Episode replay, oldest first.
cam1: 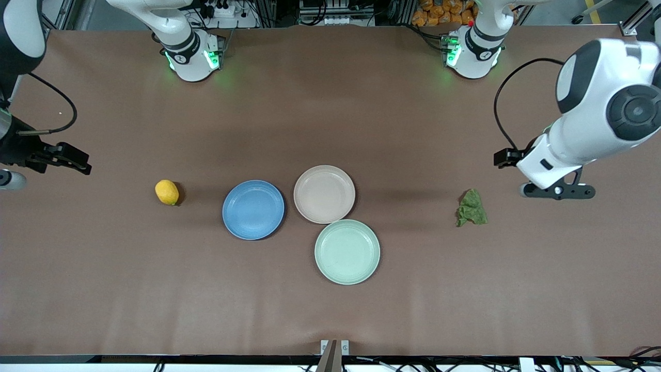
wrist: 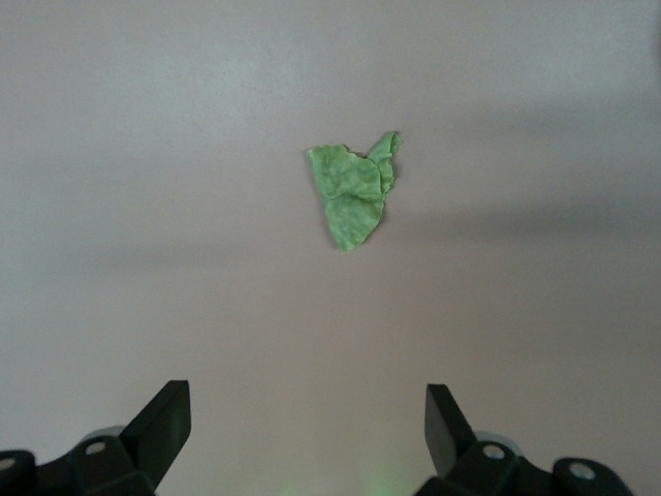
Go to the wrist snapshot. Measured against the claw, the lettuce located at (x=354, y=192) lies right.
